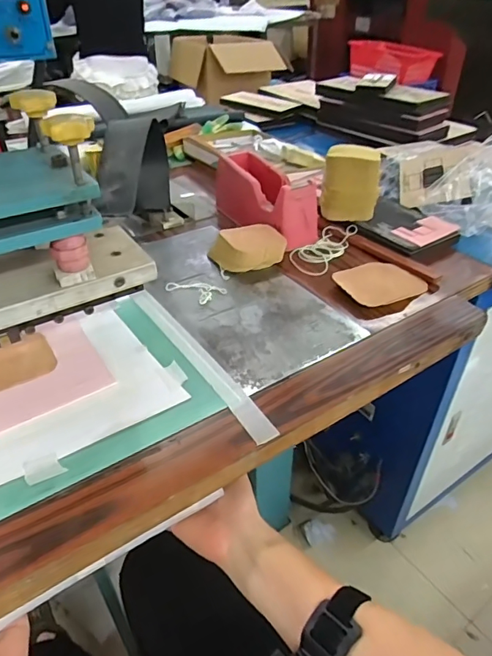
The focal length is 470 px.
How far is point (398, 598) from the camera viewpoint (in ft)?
3.456

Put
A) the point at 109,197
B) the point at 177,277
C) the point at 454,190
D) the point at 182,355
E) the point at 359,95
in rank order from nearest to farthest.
the point at 182,355, the point at 109,197, the point at 177,277, the point at 454,190, the point at 359,95

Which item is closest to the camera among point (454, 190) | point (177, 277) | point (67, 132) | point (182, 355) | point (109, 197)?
point (67, 132)

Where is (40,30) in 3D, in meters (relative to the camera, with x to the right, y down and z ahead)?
(-0.234, -0.338, 0.539)

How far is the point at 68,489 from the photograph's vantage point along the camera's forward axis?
0.385 m

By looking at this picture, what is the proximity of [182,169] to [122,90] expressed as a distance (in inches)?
55.47

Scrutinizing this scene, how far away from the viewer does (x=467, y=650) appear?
3.256 ft

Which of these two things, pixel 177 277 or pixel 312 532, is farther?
pixel 312 532

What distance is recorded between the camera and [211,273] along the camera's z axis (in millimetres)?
650

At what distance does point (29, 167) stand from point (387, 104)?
2.781 ft

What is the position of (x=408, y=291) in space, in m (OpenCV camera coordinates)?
(0.205, -0.046, 0.597)

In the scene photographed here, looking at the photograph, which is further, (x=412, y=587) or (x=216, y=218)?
(x=412, y=587)

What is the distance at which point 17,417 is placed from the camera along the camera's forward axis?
1.447ft

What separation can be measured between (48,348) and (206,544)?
0.265 metres

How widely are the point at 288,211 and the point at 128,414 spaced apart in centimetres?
37.6

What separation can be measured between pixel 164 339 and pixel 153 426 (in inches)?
4.90

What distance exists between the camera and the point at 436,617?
3.379 ft

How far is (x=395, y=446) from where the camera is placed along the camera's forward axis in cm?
96.7

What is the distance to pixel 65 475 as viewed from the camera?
392 millimetres

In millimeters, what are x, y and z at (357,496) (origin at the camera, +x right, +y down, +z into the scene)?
(253, 383, 1074)

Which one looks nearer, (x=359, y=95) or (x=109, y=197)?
(x=109, y=197)

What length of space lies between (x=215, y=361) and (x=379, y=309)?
22.3 centimetres

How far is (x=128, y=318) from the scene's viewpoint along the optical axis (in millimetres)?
562
